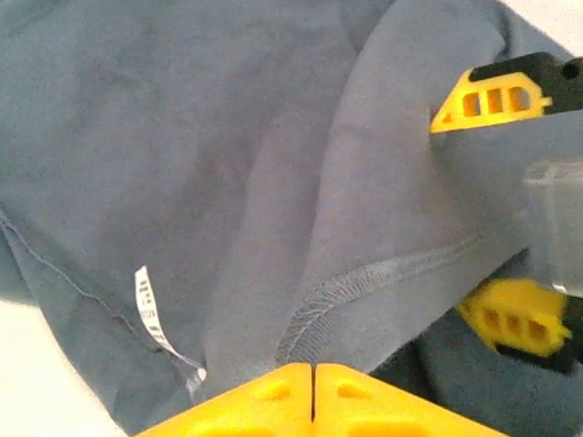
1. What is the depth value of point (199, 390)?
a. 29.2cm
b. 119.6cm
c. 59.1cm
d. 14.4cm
a.
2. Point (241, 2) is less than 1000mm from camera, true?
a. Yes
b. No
a.
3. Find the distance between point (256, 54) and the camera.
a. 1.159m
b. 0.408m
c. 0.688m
b.
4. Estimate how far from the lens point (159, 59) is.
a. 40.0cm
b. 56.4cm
a.
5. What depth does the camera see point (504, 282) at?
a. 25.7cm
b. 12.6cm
a.
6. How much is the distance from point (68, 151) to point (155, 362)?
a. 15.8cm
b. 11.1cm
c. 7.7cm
a.
